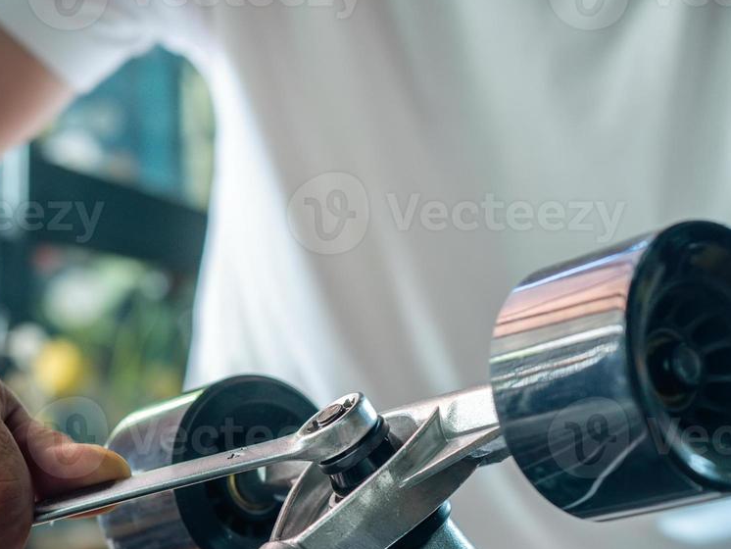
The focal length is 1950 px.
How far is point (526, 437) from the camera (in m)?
0.48
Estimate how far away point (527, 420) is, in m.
0.48
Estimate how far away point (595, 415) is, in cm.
46.4
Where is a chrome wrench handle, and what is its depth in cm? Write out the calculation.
Position in the image: (224, 464)
Opposite edges: (34, 519), (377, 418)
Size in the image = sqrt((377 - 34)^2 + (519 - 418)^2) = 358 px
Real size: about 9.5 cm
Distance = focal length * real size / size in the image = 1950 * 9.5 / 358 = 51.7 cm
